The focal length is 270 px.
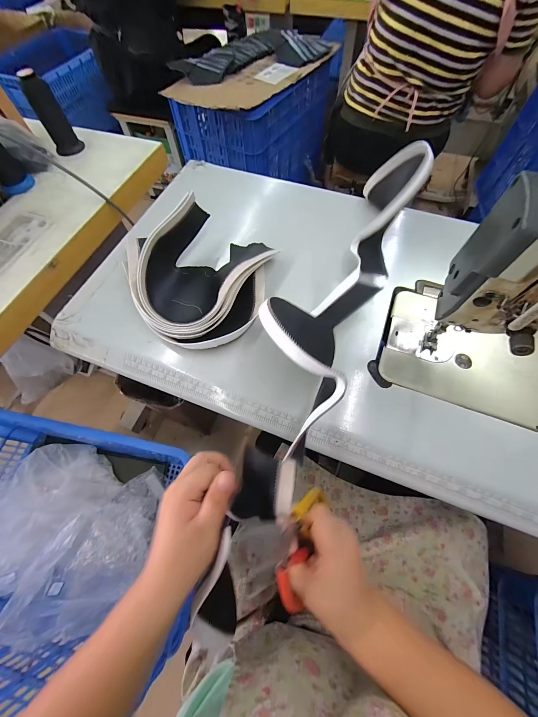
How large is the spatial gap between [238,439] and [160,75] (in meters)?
1.66

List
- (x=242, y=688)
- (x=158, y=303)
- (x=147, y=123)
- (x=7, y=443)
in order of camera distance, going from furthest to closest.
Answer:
(x=147, y=123) → (x=7, y=443) → (x=158, y=303) → (x=242, y=688)

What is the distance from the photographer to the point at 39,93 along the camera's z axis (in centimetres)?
53.2

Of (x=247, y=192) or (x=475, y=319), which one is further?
(x=247, y=192)

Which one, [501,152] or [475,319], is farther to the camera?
[501,152]

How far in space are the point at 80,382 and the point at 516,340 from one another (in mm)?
1299

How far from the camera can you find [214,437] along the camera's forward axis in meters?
1.11

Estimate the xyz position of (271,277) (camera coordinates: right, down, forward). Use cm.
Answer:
(0.4, -14.1, 47.5)

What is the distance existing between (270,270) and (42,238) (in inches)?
16.39

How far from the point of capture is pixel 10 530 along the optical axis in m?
0.67

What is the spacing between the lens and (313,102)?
1118 millimetres

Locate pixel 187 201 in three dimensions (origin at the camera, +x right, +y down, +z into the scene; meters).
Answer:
(-0.130, -0.252, 0.437)

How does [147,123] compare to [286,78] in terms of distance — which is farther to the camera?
[147,123]

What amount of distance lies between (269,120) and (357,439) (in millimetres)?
1142

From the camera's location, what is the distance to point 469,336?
42.4 centimetres

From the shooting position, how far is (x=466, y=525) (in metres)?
0.45

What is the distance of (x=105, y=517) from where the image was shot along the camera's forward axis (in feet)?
2.22

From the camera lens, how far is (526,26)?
688 millimetres

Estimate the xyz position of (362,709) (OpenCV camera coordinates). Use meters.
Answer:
(0.075, 0.281, 0.219)

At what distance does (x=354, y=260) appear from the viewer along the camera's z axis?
452 mm

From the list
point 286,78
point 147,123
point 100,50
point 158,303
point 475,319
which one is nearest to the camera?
point 475,319

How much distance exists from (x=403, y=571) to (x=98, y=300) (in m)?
0.67

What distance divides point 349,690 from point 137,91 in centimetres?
196.7
